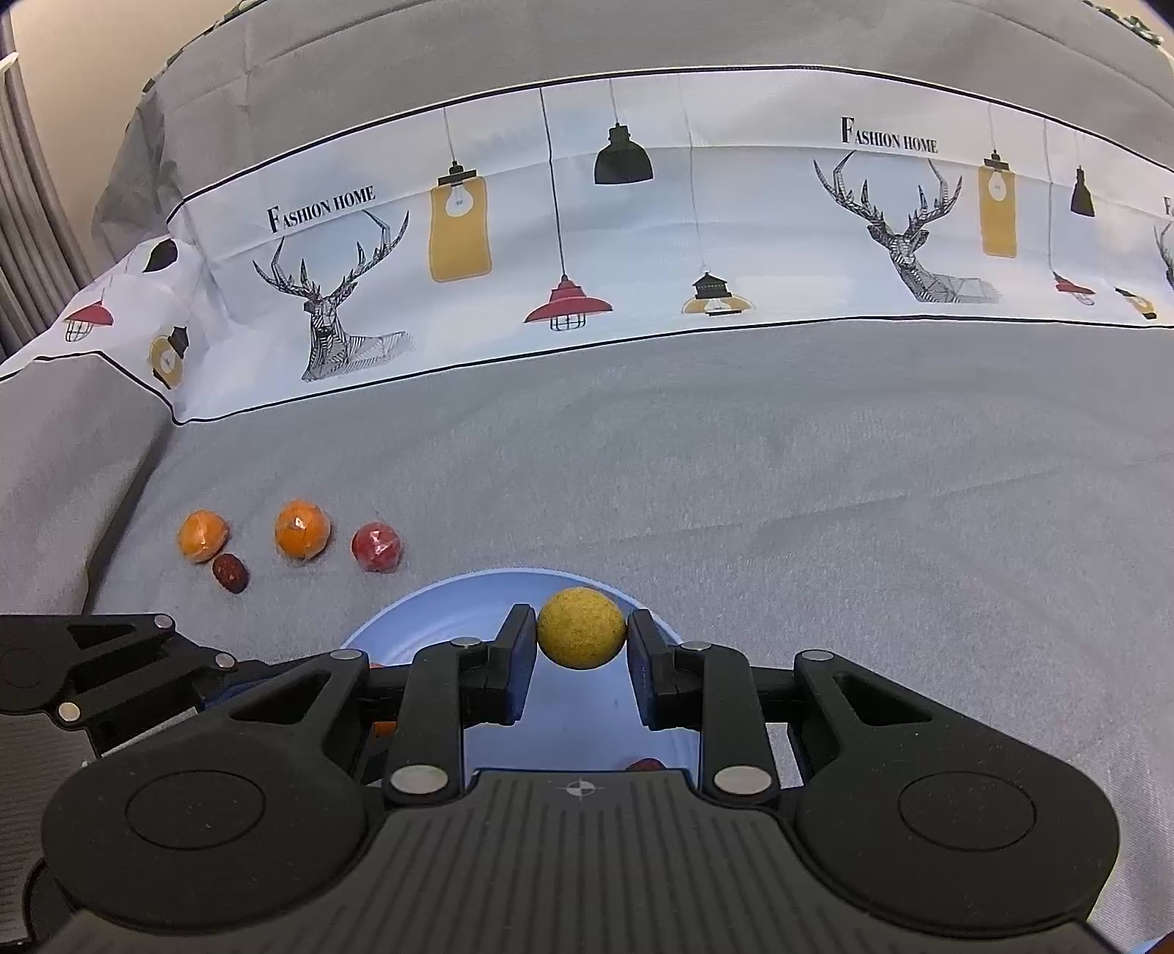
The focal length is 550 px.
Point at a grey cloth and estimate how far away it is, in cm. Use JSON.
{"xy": [287, 74], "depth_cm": 39.0}
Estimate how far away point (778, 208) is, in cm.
47.3
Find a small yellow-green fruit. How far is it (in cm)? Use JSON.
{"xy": [580, 624], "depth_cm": 13.3}
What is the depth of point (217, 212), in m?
0.464
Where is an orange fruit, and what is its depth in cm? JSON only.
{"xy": [303, 528], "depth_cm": 31.8}
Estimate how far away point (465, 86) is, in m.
0.424
